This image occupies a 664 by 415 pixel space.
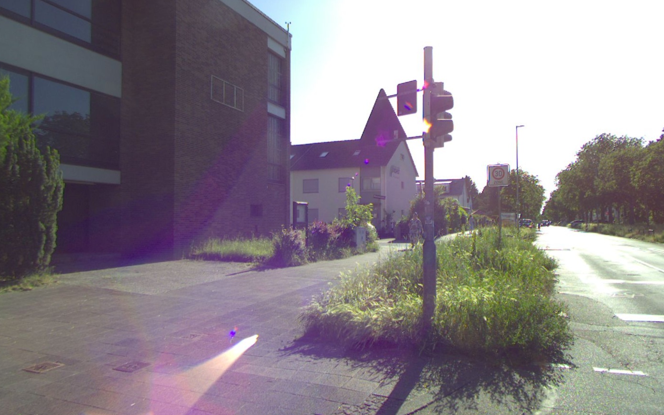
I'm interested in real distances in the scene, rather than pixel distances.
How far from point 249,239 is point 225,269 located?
17.2 ft

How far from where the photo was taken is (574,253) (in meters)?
19.6

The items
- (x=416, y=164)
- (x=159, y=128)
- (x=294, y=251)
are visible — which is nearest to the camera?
(x=294, y=251)

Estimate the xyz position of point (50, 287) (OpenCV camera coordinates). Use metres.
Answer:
(-5.76, 1.58, 9.63)

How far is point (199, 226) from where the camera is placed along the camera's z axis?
1679 centimetres

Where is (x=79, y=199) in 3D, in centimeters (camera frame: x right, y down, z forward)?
(-894, -27, 1665)

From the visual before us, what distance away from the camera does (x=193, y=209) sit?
1649cm

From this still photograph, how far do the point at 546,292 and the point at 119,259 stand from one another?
12240 millimetres

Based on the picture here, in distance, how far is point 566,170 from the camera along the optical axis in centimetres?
7157

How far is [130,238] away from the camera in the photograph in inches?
642

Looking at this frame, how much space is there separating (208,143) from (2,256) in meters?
8.53

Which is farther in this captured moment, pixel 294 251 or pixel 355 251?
pixel 355 251

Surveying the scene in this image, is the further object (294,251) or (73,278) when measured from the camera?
(294,251)

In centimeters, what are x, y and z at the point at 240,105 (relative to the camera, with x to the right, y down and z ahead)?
(-373, -398, 1914)

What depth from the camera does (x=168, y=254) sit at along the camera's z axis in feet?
51.3

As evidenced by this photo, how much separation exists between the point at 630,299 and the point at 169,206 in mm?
12999

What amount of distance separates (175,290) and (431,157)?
6.27m

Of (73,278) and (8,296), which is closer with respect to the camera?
(8,296)

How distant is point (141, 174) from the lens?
16181 mm

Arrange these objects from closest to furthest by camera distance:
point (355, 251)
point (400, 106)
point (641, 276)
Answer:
1. point (400, 106)
2. point (641, 276)
3. point (355, 251)

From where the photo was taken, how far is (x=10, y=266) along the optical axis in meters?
9.75

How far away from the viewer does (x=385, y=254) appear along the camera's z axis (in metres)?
9.70

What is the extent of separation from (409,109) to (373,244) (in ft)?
48.3
